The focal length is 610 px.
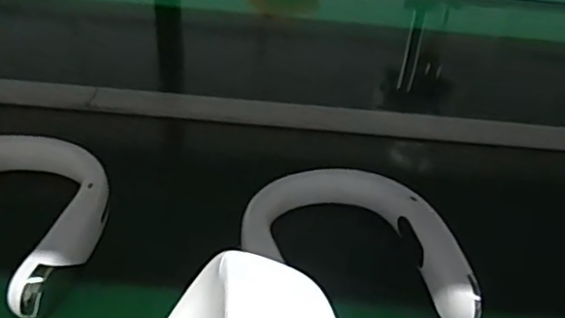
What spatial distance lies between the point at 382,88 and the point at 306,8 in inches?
10.38

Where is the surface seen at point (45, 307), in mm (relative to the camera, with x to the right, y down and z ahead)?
(-196, 123, 511)

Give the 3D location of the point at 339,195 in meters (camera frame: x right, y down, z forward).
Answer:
(0.058, 0.037, 0.617)

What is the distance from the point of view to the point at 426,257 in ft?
1.810

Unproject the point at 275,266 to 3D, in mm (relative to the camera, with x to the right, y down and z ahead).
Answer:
(-3, 43, 246)

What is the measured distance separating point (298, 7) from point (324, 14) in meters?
0.056

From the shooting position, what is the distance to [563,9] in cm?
128.6

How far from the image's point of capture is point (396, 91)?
4.539ft

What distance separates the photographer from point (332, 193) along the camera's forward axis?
618mm

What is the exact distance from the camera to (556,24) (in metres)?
1.308

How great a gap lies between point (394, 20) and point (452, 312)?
83.7 centimetres

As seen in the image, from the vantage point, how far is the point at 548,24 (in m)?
1.310

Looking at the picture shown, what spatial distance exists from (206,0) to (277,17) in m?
0.174

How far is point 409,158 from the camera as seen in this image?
1448mm

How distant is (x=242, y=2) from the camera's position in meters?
1.198

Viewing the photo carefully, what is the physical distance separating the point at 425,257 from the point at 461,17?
0.833 metres

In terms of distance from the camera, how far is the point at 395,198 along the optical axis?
607 millimetres

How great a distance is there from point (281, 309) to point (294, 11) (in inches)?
43.89
